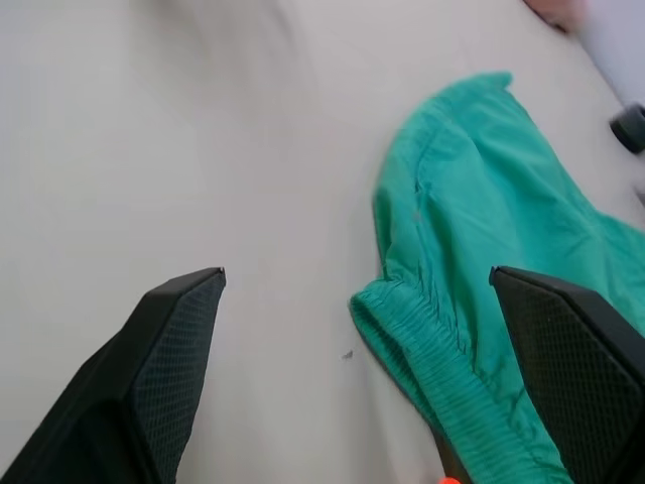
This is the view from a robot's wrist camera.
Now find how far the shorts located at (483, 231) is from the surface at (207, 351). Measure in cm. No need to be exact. 20 centimeters
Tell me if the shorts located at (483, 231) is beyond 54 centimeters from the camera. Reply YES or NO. NO
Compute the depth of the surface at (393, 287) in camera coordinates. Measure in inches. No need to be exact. 7 inches
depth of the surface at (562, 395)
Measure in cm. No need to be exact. 7 centimeters
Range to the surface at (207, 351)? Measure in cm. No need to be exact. 9 centimeters
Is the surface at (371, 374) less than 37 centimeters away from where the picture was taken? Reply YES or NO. YES
